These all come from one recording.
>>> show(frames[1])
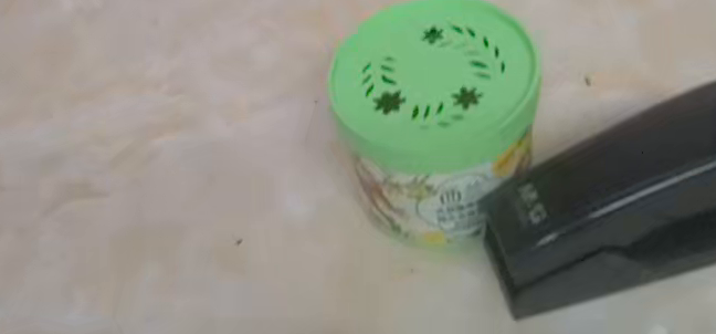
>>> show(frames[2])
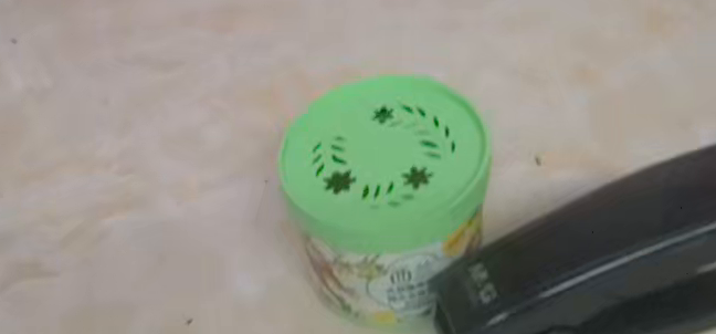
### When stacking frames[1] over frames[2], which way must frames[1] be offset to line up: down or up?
down

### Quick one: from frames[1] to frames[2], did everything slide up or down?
down

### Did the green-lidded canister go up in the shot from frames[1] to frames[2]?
no

